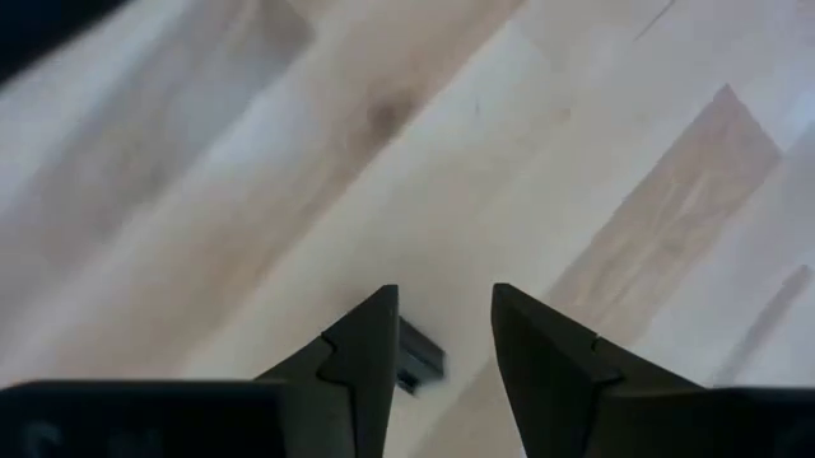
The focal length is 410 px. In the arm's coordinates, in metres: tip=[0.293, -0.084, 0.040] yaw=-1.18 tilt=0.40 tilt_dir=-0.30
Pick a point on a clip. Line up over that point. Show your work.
Clip: at (417, 356)
Where the gripper would land: (404, 277)
Gap right in the image ≈ 0.003 m
Gap up in the image ≈ -0.028 m
Image right, in the arm's axes = (cos(yaw), sin(yaw)) = (cos(-1.18), sin(-1.18)) = (0.381, -0.925)
Image up, in the arm's axes = (-sin(yaw), cos(yaw)) = (0.925, 0.381)
Move = gap right × image right + gap up × image up = 0.003 × (0.381, -0.925) + (-0.028) × (0.925, 0.381) = (-0.025, -0.013) m
Target = tip + move = (0.293, -0.084) + (-0.025, -0.013) = (0.268, -0.097) m
Distance to move = √((-0.025)² + (-0.013)²) = 0.028 m
Already lined up (within 0.02 m)? 0.028 ≥ 0.02, so no
